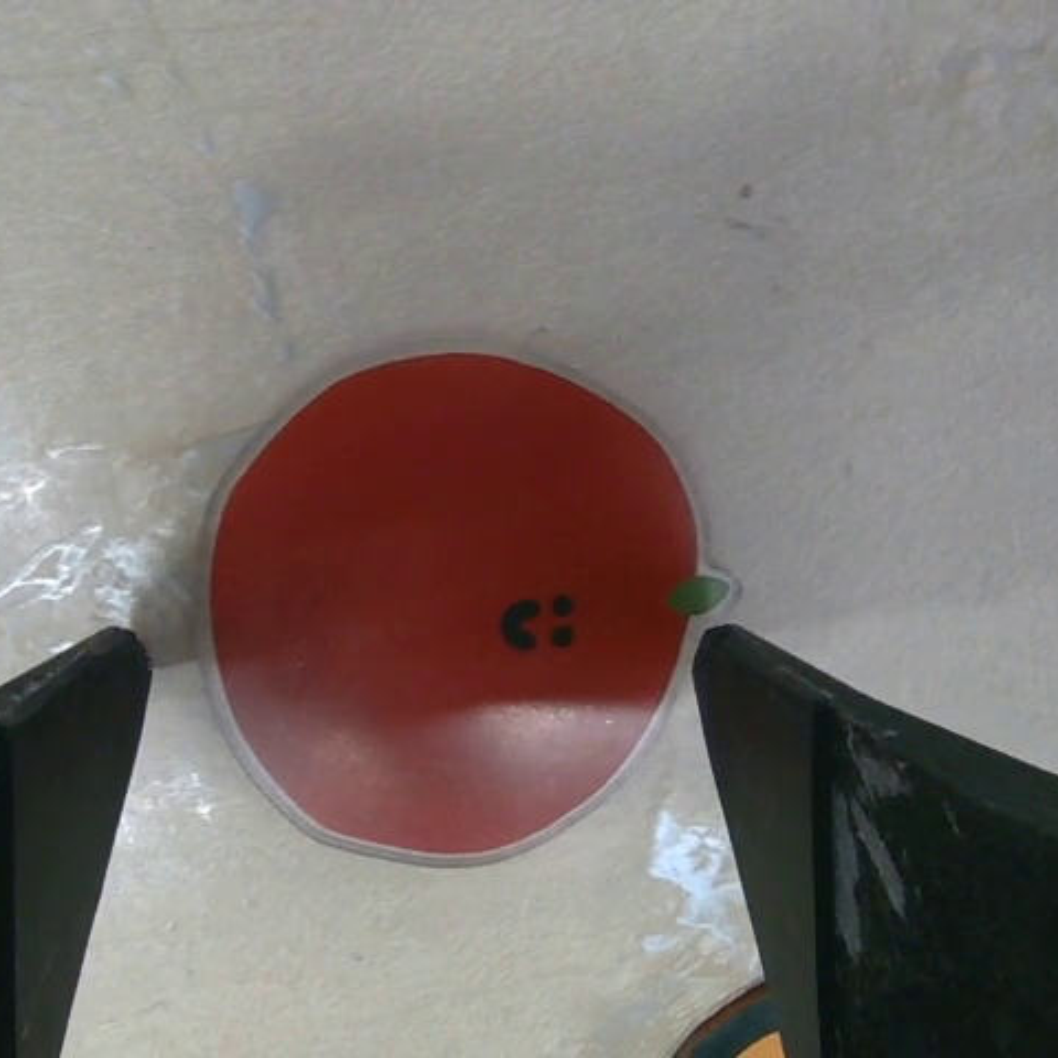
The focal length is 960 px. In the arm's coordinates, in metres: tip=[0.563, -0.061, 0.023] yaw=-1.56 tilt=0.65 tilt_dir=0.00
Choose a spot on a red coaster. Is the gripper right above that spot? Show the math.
Red coaster: at (455, 534)
Spot straight below the gripper: (419, 638)
Gap right in the image ≈ 0.005 m
Gap up in the image ≈ 0.017 m
Image right, in the arm's axes = (cos(yaw), sin(yaw)) = (cos(-1.56), sin(-1.56)) = (0.011, -1.000)
Image up, in the arm's axes = (-sin(yaw), cos(yaw)) = (1.000, 0.011)
Move = gap right × image right + gap up × image up = 0.005 × (0.011, -1.000) + 0.017 × (1.000, 0.011) = (0.017, -0.005) m
Goal = tip + move = (0.563, -0.061) + (0.017, -0.005) = (0.580, -0.066) m
Length of the move = √(0.017² + (-0.005)²) = 0.018 m
Lined up (within 0.02 m)? 0.018 < 0.02, so yes
